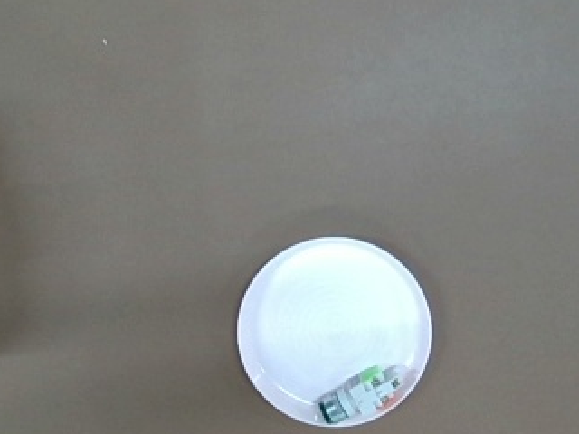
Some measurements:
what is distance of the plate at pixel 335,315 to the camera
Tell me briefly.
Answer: The estimated depth of the plate at pixel 335,315 from the camera is 674 mm.
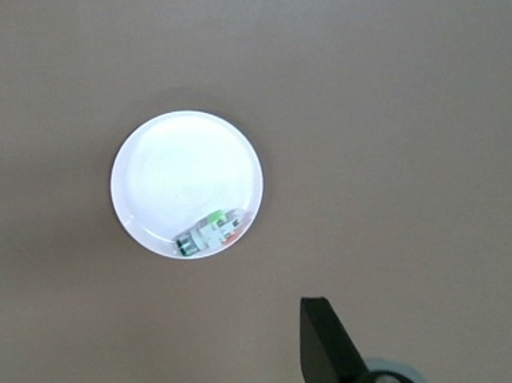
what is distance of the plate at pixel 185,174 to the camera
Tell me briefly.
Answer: The estimated depth of the plate at pixel 185,174 from the camera is 660 mm.
